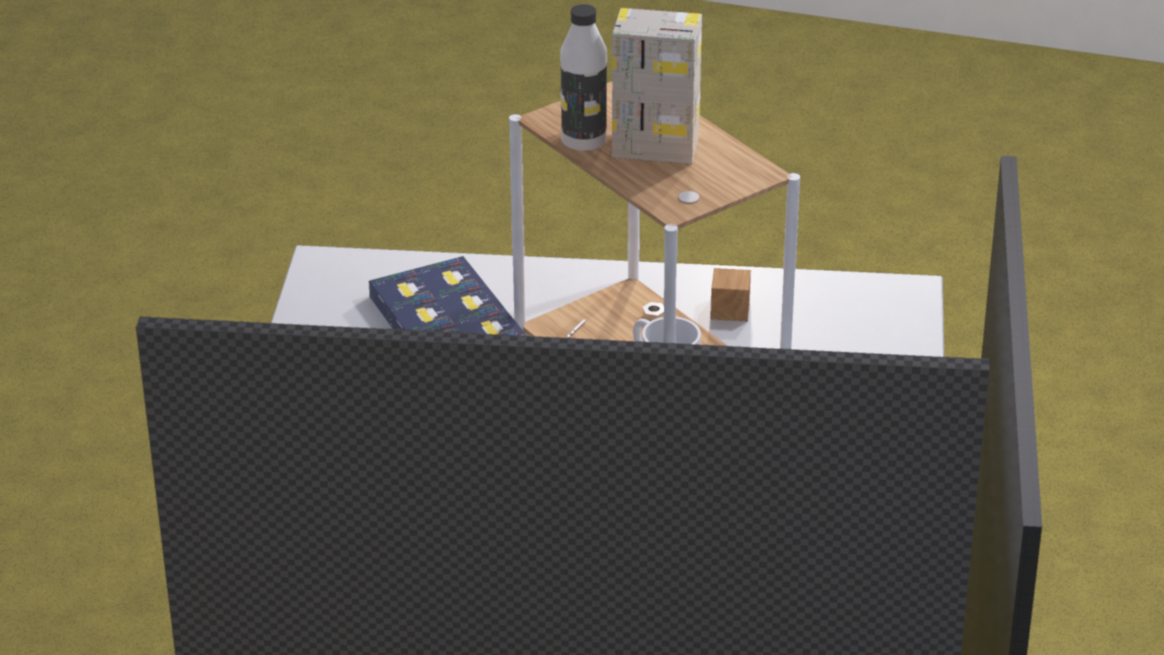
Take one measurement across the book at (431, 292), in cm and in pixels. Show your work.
Real span ≈ 16.3 cm
Edge pixels: (369, 289), (495, 296)
Span in the image = √((495 − 369)² + (296 − 289)²) = 126 px
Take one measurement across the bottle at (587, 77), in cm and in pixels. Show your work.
Real span ≈ 5.4 cm
Edge pixels: (560, 77), (606, 77)
Span in the image = 606 − 560 = 46 px
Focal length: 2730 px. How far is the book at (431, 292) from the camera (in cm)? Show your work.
Depth = focal length × real span / span in the image = 2730 × 16.3 / 126 = 353.2 cm
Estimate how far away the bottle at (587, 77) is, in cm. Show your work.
Depth = focal length × real span / span in the image = 2730 × 5.4 / 46 = 320.5 cm
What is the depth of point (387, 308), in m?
3.50
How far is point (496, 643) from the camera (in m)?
3.05
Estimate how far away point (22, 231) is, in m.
5.22
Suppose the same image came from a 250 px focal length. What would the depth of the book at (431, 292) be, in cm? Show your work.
Depth = focal length × real span / span in the image = 250 × 16.3 / 126 = 32.3 cm
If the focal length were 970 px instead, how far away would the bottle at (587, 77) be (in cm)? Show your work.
Depth = focal length × real span / span in the image = 970 × 5.4 / 46 = 113.9 cm
